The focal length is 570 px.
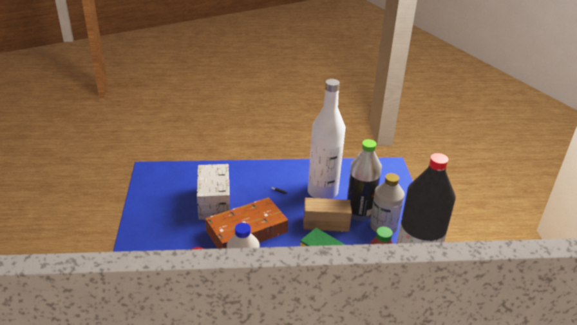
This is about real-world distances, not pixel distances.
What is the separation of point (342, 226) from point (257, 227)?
0.643 ft

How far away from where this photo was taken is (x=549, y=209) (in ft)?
7.85

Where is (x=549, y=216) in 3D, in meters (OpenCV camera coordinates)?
(1.104, 0.230, 2.393)

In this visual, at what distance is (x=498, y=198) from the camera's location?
105.72 inches

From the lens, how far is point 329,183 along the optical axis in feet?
4.44

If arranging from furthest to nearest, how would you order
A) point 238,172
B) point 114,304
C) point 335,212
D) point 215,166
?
point 238,172
point 215,166
point 335,212
point 114,304

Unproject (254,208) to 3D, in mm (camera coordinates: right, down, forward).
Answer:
(-78, 105, 1288)

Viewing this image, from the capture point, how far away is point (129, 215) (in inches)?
51.56

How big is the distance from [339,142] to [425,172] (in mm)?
319

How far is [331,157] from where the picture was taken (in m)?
1.31

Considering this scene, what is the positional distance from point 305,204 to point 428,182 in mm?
351

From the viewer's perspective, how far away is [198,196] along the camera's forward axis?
1267 millimetres

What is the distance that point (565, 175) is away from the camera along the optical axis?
2274mm

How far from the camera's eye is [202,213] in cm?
129.7

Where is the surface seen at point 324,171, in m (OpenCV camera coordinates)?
(0.086, 0.022, 1.333)

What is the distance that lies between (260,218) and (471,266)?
33.80 inches

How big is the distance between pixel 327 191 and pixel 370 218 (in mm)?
123

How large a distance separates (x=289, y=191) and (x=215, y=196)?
21.2 cm

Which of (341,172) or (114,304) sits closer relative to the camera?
(114,304)

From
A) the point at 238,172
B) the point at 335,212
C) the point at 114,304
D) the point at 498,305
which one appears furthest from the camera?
the point at 238,172

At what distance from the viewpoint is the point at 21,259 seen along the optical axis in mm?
406

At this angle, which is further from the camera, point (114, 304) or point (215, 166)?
point (215, 166)
